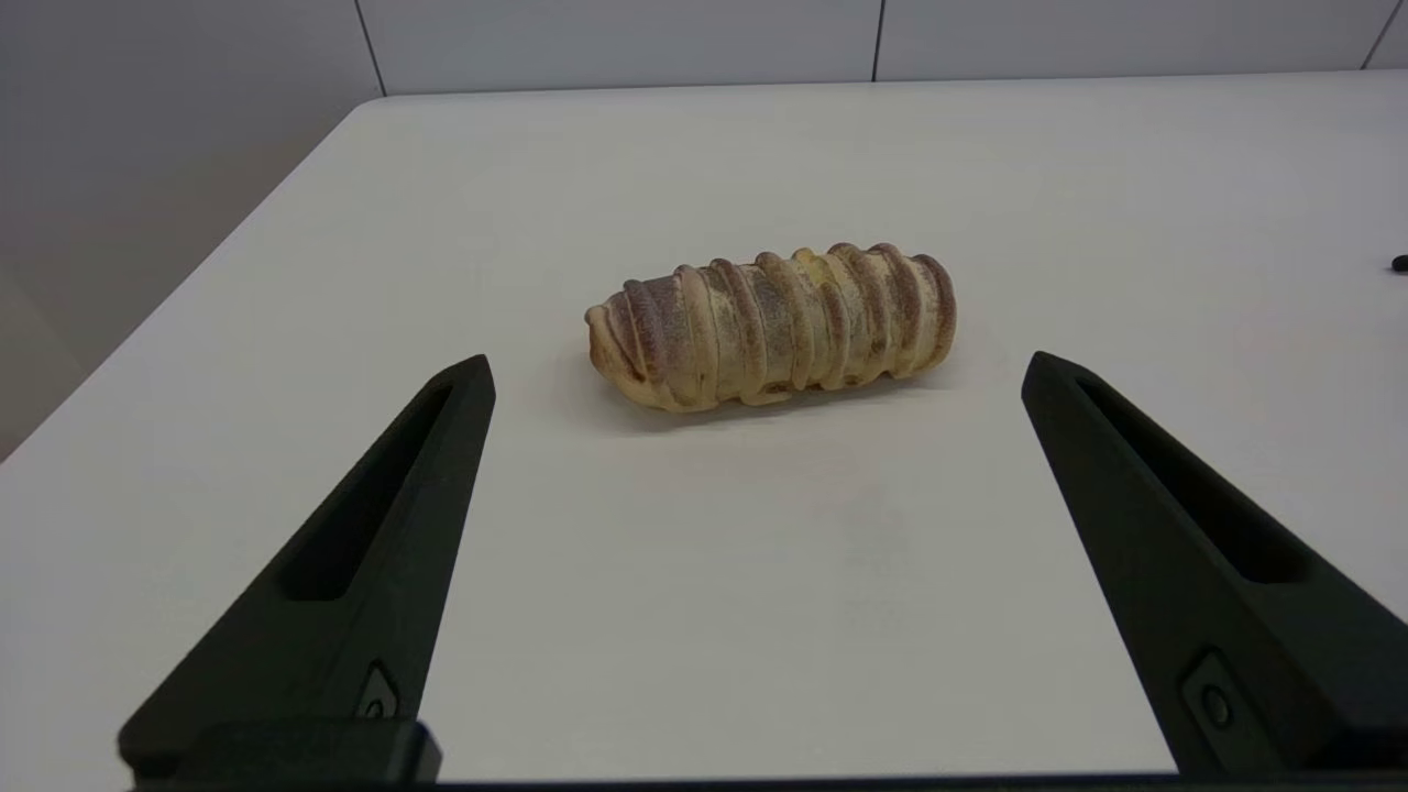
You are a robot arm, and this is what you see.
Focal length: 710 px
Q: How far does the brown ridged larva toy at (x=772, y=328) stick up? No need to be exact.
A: The brown ridged larva toy at (x=772, y=328) rises 4 centimeters from the work surface.
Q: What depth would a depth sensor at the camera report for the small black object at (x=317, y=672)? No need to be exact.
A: The scene depth at the small black object at (x=317, y=672) is 6 centimeters.
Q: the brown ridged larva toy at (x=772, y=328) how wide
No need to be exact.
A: The physical width of the brown ridged larva toy at (x=772, y=328) comes out to 6 centimeters.
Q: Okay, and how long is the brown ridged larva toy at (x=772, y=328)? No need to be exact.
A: At its longest, the brown ridged larva toy at (x=772, y=328) measures roughly 15 centimeters.
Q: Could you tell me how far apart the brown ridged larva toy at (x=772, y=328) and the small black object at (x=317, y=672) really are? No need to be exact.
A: A straight line from the brown ridged larva toy at (x=772, y=328) to the small black object at (x=317, y=672) would be 22 centimeters long.
